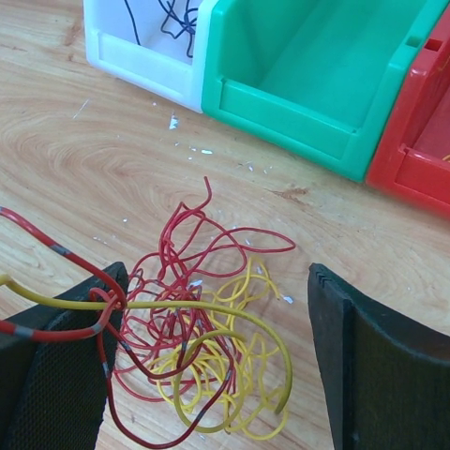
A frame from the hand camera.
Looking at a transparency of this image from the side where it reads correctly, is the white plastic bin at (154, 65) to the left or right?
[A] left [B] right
A
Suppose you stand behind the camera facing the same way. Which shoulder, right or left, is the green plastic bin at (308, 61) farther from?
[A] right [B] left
B
